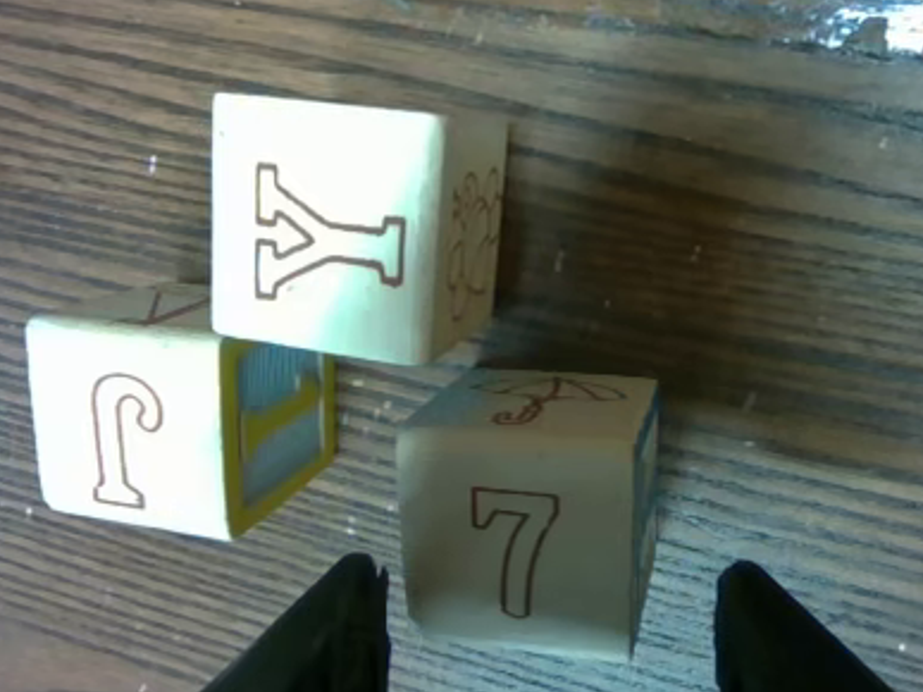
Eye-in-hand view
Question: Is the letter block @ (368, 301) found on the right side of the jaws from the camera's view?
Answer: Nope.

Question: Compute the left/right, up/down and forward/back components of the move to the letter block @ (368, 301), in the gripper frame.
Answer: Left: 24 mm, then up: 34 mm, then forward: 14 mm.

